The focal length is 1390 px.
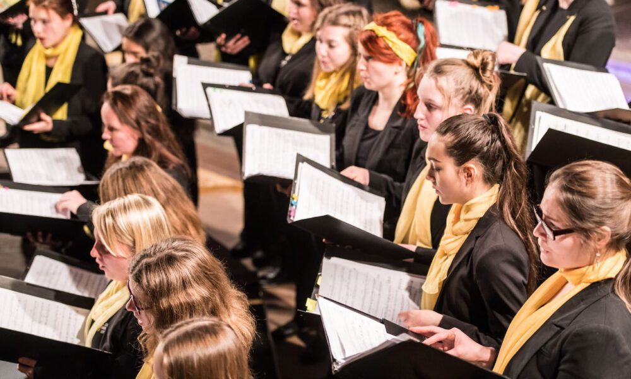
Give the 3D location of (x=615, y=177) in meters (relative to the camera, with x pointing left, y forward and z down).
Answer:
(-0.74, 3.43, -0.03)

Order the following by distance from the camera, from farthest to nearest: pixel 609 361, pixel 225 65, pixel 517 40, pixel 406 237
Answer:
pixel 225 65 > pixel 517 40 > pixel 406 237 > pixel 609 361

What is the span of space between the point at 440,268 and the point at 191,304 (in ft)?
3.33

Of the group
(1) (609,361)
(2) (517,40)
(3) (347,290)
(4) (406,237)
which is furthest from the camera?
(2) (517,40)

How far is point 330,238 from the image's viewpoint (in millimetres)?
4816

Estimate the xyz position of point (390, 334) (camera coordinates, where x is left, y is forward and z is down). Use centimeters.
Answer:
(-20, 367, 38)

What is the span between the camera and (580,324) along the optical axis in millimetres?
3227

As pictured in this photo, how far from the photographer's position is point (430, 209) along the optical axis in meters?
5.11

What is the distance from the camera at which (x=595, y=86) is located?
5.41m

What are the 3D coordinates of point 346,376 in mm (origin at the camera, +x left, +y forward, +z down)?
(-73, 3324, 447)

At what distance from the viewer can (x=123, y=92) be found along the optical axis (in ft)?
21.7

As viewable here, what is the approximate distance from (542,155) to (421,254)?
669mm

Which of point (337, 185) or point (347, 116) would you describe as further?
point (347, 116)

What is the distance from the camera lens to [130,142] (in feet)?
21.5

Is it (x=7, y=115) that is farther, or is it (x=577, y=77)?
(x=7, y=115)

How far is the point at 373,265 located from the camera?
15.5ft

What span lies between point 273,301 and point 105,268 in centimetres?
342

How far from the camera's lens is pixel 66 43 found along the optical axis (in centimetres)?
831

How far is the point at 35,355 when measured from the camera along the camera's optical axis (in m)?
4.10

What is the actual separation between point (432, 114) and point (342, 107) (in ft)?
5.68

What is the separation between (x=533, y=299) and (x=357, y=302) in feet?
2.88

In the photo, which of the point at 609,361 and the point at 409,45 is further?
the point at 409,45

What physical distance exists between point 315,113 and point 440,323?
3.14m
